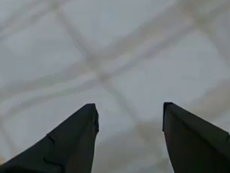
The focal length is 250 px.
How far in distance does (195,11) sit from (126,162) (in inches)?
5.07

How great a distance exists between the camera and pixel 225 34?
0.19 meters

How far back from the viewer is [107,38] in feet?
0.66

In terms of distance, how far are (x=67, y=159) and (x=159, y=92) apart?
13.6cm

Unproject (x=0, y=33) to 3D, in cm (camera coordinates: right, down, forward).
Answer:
(-9.9, -4.5, 20.6)

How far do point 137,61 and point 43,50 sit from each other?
3.10 inches

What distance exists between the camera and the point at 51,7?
208mm

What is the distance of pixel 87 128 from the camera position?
3.19 inches

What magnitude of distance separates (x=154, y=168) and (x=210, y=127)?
0.11 metres

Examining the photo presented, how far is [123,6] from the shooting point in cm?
20.3

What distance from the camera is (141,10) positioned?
0.660ft

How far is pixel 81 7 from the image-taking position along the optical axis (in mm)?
206

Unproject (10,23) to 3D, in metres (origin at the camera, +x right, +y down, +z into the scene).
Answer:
(-0.091, -0.054, 0.208)

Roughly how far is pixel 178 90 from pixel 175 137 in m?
0.10

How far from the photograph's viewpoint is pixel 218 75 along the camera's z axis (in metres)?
0.19

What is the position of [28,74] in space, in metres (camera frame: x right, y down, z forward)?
(-0.071, -0.010, 0.199)

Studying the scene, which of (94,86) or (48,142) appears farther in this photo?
(94,86)

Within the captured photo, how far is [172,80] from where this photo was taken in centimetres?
18.9

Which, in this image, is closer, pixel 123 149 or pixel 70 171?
pixel 70 171

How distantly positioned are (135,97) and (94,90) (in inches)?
1.27

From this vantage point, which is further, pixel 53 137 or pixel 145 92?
pixel 145 92
